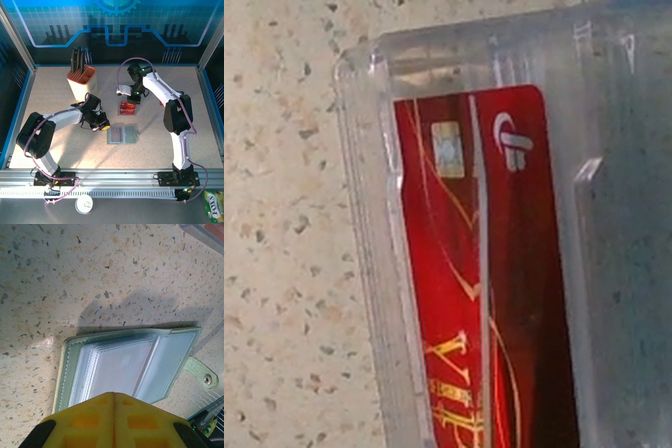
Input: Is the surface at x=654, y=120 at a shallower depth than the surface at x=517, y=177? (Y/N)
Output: N
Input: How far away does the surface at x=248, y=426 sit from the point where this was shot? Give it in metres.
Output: 0.191
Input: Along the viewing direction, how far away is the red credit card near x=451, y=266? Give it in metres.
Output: 0.105
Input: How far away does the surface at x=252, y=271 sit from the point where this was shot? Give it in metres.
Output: 0.184
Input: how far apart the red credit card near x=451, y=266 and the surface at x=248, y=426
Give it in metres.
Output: 0.110
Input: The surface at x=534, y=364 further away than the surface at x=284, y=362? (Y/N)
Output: N
